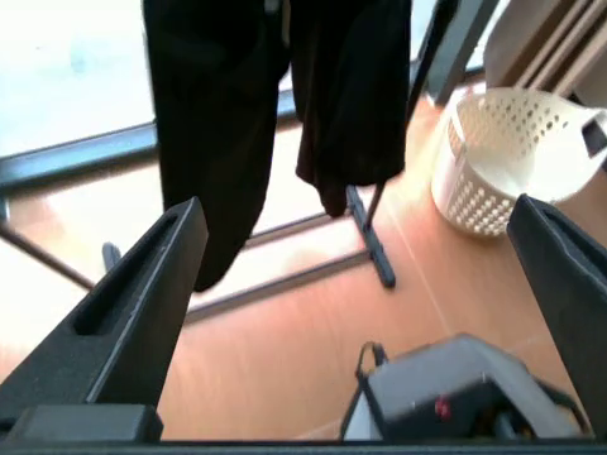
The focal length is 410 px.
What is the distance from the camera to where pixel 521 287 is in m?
1.232

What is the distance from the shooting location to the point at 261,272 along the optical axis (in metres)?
1.251

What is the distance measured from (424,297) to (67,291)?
104.9 centimetres

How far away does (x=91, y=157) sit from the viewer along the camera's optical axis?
1.318 metres

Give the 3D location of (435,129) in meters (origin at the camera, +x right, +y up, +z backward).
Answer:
(0.492, 0.363, -1.486)

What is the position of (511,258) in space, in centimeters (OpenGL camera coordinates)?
(67.0, -10.0, -126.9)

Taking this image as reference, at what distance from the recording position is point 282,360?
1.145 meters

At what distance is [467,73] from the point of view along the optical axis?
5.083ft

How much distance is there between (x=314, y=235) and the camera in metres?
1.300

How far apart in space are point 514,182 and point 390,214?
1.328ft

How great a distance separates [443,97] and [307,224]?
0.724 meters

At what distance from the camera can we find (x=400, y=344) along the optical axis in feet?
3.824

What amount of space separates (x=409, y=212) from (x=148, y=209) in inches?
32.94

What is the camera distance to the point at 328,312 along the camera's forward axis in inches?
47.37

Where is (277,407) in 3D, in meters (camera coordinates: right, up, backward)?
(-0.066, -0.479, -1.089)

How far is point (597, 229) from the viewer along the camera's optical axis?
131.8cm

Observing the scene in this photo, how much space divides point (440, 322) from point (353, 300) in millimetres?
268

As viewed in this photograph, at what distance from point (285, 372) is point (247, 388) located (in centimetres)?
10.9
